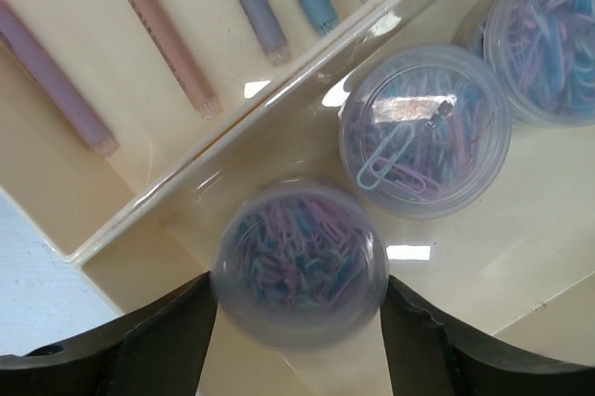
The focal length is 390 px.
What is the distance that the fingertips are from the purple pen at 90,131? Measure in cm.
Roughly 12.5 centimetres
